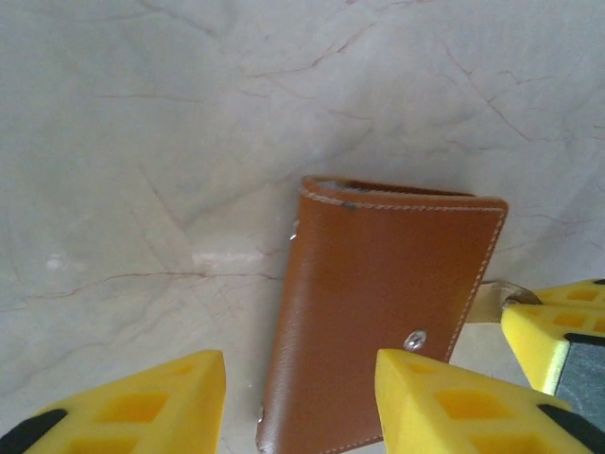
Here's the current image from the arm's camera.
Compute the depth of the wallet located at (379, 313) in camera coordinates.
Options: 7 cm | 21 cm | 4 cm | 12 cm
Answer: 12 cm
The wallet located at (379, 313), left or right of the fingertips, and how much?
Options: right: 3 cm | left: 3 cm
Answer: right: 3 cm
